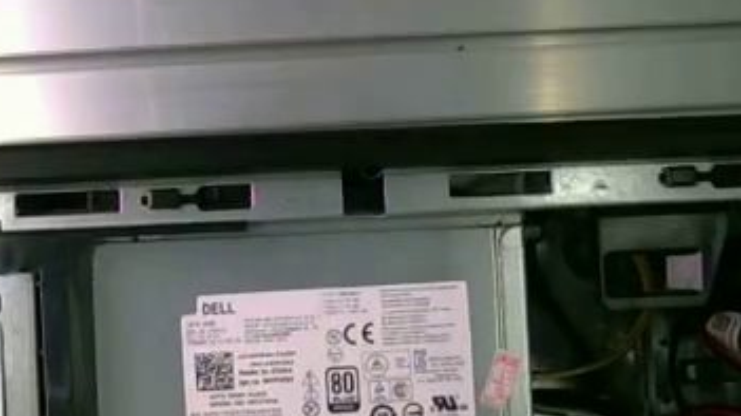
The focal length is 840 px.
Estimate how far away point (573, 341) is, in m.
0.374
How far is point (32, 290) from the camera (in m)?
0.210
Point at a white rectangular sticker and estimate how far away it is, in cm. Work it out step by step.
Location: (364, 364)
Opposite edges: (184, 376), (470, 359)
Span in pixels = √((470 − 184)² + (376 − 359)²) = 287 px
Physical span ≈ 7.7 cm
Depth = focal length × physical span / span in pixels = 840 × 7.7 / 287 = 22.5 cm
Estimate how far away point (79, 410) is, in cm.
21.5
